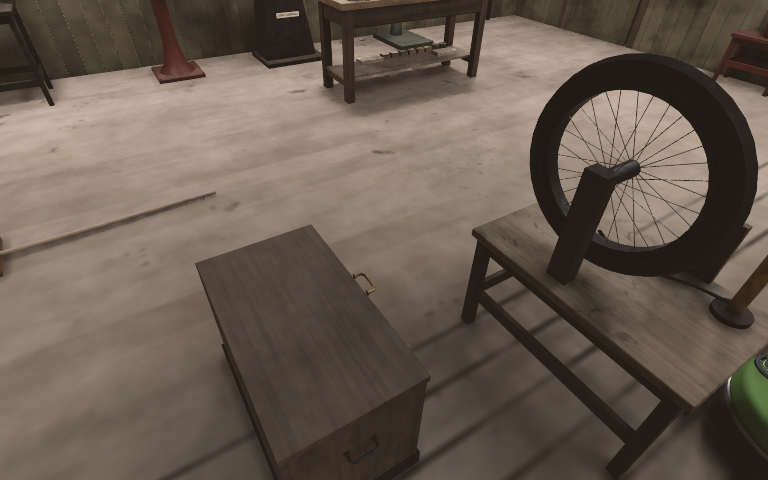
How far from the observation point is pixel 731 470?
5.053ft

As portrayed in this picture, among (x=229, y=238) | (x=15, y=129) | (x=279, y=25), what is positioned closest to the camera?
(x=229, y=238)

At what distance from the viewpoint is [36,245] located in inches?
93.06

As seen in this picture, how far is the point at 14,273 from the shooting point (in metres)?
2.223

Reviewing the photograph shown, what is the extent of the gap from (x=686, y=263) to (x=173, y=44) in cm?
482.6

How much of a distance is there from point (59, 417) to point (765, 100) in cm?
624.2

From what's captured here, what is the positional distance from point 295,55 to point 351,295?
4350 millimetres

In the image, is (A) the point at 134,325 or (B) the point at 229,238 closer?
(A) the point at 134,325

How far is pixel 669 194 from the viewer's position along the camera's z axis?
2.954 metres

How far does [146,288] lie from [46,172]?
1.607 m

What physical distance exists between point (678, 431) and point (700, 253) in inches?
35.95

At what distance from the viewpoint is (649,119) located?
3935mm

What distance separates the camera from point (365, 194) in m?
2.868

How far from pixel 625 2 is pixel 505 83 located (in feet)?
8.317

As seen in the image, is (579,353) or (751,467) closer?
(751,467)

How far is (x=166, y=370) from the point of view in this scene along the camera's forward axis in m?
1.802

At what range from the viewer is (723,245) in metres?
1.114

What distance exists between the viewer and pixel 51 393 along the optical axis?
1.710 metres

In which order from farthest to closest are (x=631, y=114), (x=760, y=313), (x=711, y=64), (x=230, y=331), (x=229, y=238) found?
(x=711, y=64)
(x=631, y=114)
(x=229, y=238)
(x=760, y=313)
(x=230, y=331)

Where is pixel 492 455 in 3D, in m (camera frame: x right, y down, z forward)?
(0.400, 0.795, 1.562)

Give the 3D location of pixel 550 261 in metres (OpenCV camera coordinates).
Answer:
(0.584, 0.075, 1.485)

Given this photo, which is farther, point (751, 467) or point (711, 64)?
point (711, 64)

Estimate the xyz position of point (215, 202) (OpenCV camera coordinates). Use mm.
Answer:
(-1097, -244, 2757)
